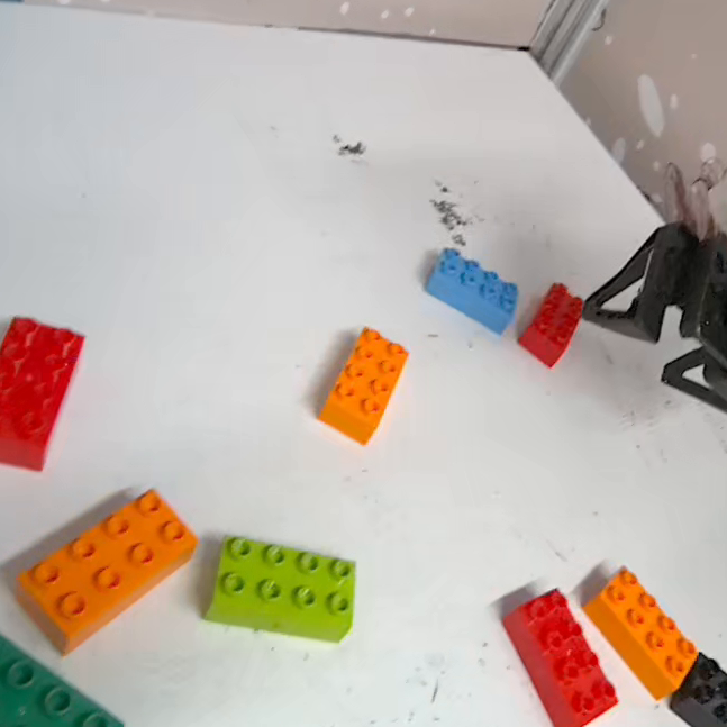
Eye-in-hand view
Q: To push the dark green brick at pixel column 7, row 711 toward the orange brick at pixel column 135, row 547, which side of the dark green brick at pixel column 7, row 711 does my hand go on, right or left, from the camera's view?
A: left
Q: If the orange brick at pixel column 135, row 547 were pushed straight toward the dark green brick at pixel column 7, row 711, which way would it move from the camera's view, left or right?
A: left
